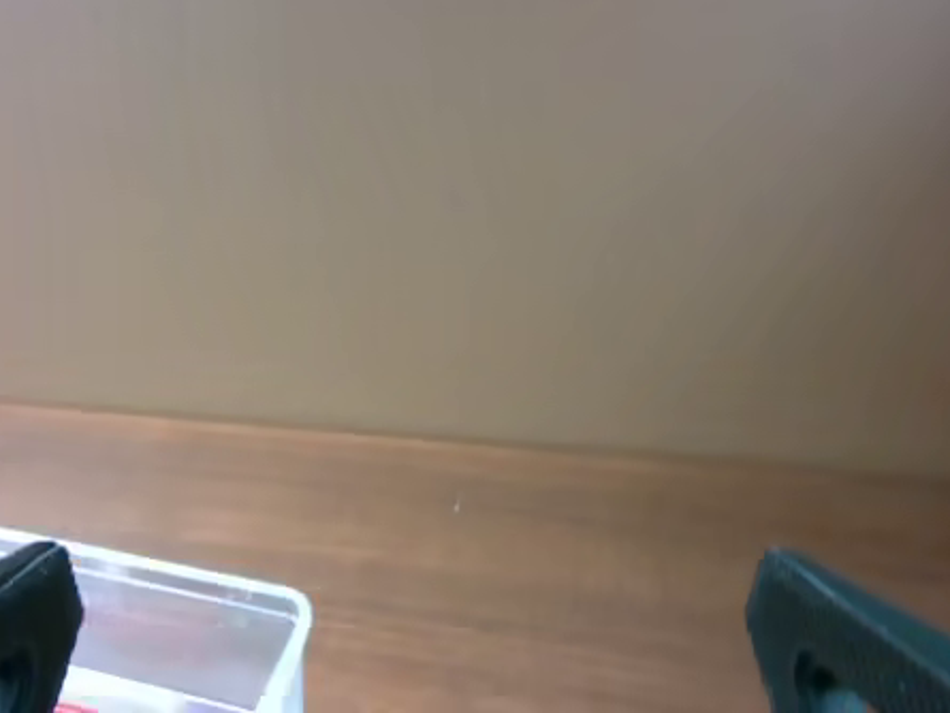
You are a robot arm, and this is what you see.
> how far is the container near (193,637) in front of gripper along the direction its pointing
Roughly is fine.
224 mm.
> what correction lines the end effector up with the container? horizontal and vertical
Roughly is fine.
Left by 135 mm, down by 269 mm.
